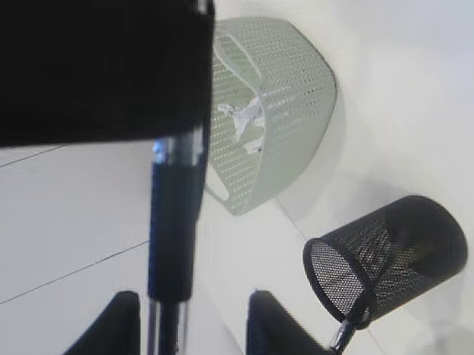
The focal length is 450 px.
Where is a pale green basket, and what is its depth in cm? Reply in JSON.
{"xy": [275, 93], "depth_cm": 39.6}
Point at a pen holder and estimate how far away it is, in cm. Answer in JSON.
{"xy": [389, 253], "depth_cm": 35.2}
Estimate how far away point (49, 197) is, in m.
1.258
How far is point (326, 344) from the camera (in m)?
0.652
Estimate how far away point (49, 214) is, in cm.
123.0
